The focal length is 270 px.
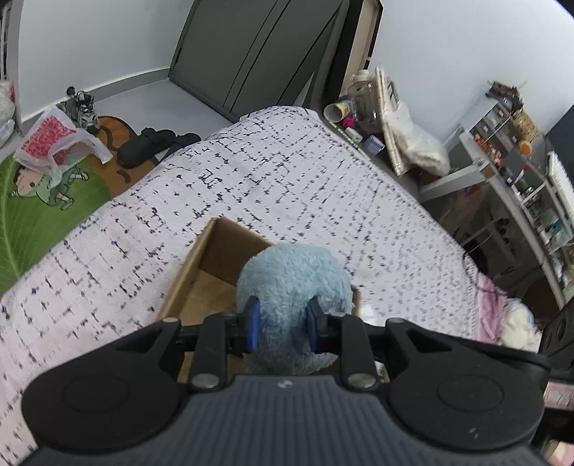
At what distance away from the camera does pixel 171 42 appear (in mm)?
1057

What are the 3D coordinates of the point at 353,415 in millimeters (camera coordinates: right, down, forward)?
(15, 38, 47)

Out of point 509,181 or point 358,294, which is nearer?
point 358,294

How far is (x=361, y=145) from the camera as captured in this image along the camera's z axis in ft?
2.480

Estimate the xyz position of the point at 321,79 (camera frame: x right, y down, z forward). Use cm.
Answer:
(10.7, -45.5, 65.8)

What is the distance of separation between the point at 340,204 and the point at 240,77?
1.034 meters

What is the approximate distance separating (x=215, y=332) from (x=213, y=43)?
4.765 feet

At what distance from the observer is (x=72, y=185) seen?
0.672 meters

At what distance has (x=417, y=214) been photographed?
0.589m

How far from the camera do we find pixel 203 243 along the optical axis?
0.215 meters

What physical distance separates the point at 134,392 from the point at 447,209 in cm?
110.2

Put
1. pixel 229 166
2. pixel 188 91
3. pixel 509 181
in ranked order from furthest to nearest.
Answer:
pixel 188 91
pixel 509 181
pixel 229 166

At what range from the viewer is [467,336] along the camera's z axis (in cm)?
44.6

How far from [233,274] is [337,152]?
0.416 meters

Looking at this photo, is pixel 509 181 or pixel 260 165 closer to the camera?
pixel 260 165

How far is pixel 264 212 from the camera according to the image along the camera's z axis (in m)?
0.376

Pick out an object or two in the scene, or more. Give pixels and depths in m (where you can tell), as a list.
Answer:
- fluffy blue plush toy (294,280): 0.145 m
- green cartoon mat (43,200)

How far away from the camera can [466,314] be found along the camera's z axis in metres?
0.483
